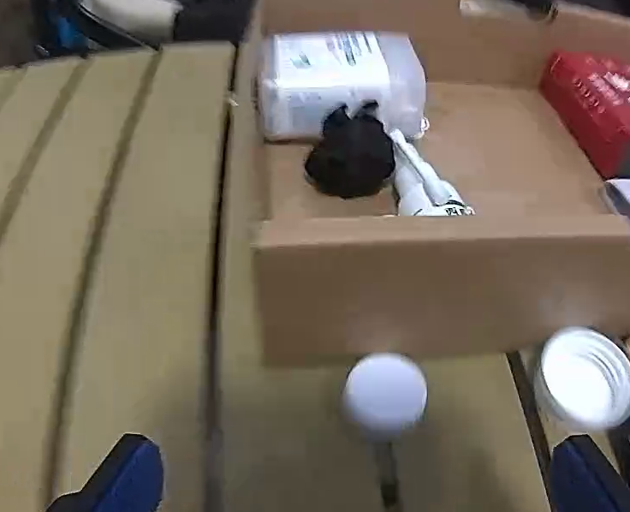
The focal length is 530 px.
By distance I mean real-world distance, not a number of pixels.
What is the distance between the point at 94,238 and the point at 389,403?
0.501 ft

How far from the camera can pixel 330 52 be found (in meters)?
0.262

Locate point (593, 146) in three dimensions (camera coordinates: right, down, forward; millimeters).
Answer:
(163, -67, 276)

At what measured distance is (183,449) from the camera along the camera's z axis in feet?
0.549

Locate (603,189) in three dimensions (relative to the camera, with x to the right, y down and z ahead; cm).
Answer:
(15.9, -4.0, 26.2)

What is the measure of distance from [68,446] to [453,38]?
30.4cm

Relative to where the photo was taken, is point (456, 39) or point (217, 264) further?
point (456, 39)

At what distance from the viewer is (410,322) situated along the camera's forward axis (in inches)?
6.78

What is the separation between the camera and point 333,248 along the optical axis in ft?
0.460

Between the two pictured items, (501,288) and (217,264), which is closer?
(501,288)

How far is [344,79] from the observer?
24.7 cm

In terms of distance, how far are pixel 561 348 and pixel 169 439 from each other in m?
0.146

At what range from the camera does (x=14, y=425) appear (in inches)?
6.60

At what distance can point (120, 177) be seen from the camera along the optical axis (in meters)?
0.261

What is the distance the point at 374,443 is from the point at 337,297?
0.055 metres

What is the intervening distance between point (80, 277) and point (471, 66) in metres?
0.266

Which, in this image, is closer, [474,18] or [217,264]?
[217,264]

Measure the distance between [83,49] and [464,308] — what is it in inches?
17.75

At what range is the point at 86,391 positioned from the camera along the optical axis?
0.180 m

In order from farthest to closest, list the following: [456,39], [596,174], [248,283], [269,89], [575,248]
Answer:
1. [456,39]
2. [596,174]
3. [269,89]
4. [248,283]
5. [575,248]

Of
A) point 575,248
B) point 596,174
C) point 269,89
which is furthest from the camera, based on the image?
point 596,174

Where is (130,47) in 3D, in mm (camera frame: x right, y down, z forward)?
(-174, -196, 447)

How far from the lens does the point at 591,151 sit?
0.912 ft
